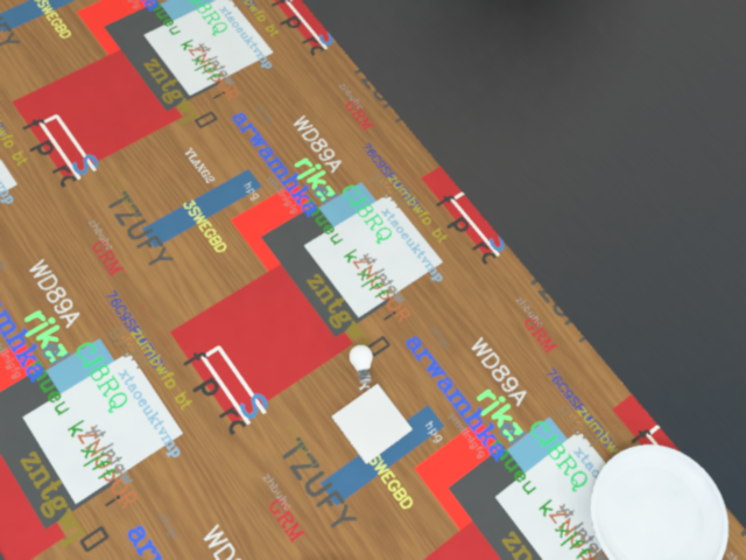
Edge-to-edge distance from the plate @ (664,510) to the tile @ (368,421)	178 mm
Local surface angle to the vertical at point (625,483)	90 deg
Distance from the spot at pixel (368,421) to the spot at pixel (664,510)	294 mm
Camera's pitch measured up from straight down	24 deg
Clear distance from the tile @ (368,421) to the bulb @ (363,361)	6 mm
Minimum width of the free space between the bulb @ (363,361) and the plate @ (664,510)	231 mm
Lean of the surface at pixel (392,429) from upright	90 deg
